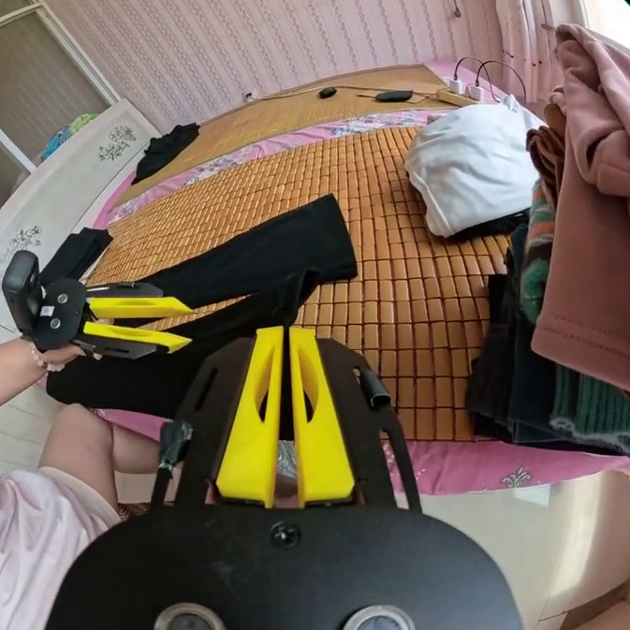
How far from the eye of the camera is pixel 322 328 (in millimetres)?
507

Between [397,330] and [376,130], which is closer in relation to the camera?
[397,330]

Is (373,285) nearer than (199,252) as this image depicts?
Yes

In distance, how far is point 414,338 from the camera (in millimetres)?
450

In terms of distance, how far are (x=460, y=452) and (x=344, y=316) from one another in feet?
1.02

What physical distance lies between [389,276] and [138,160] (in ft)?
7.97

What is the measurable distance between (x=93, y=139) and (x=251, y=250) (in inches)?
82.63

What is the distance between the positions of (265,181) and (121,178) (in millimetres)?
1706

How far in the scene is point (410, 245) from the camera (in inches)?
21.63

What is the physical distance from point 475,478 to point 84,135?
2.79m

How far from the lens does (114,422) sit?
0.59m

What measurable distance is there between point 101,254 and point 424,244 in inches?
55.79

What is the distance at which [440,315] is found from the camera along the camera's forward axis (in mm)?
452

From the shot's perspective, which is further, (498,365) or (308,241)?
(308,241)

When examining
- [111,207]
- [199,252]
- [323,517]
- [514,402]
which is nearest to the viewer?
[323,517]

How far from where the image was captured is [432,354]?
16.79 inches

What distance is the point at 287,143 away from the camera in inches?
39.90

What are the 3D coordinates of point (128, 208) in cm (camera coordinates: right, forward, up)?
(-116.8, 133.8, 70.5)

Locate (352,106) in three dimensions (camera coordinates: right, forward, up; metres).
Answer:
(0.215, 1.090, 1.043)

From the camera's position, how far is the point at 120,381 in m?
0.59

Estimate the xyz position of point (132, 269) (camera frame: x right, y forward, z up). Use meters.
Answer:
(-0.724, 0.886, 0.194)

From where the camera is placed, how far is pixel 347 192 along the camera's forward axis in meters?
0.71

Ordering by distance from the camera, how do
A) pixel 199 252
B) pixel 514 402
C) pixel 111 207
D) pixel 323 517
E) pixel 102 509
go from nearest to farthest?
pixel 323 517, pixel 514 402, pixel 102 509, pixel 199 252, pixel 111 207
